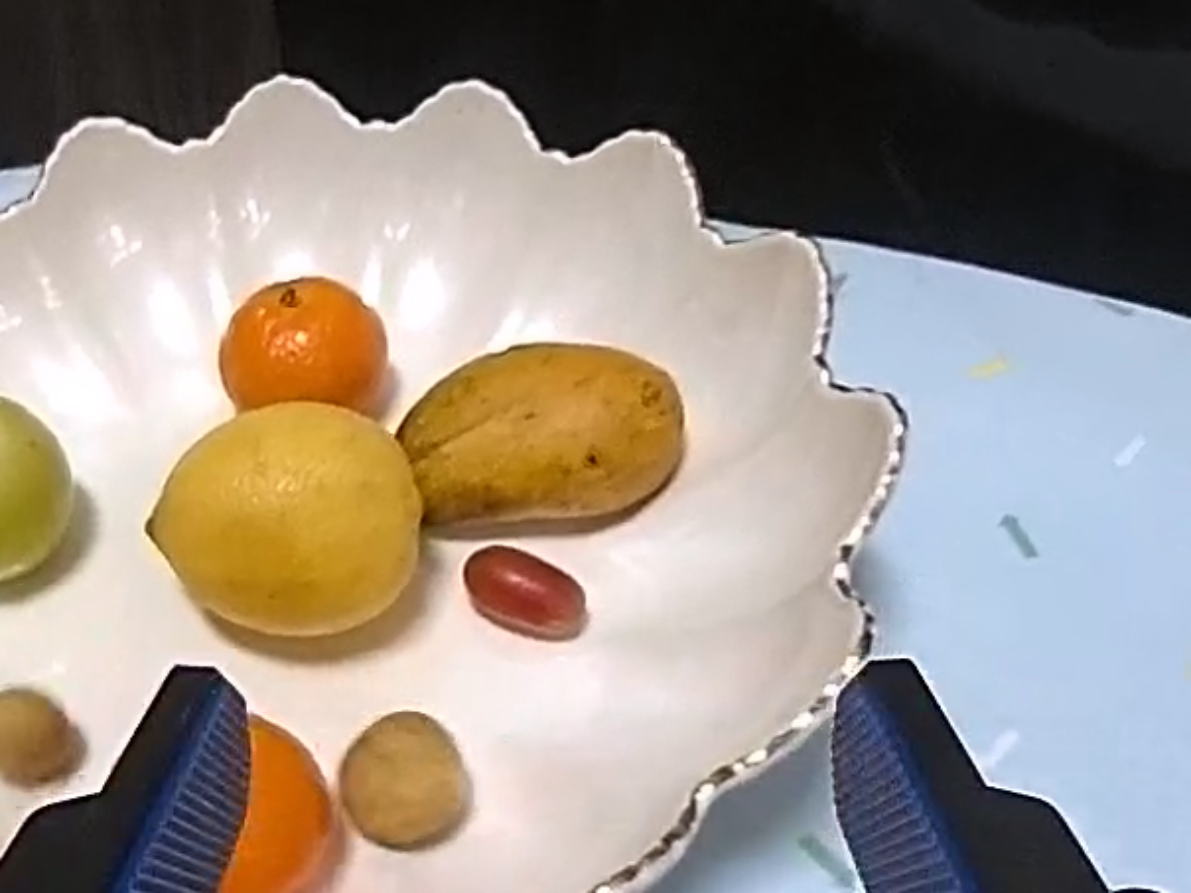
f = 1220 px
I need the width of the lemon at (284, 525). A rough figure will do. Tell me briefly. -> Around 0.06m across.
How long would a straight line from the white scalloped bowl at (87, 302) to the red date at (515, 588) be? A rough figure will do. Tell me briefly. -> About 0.16m, straight-line.
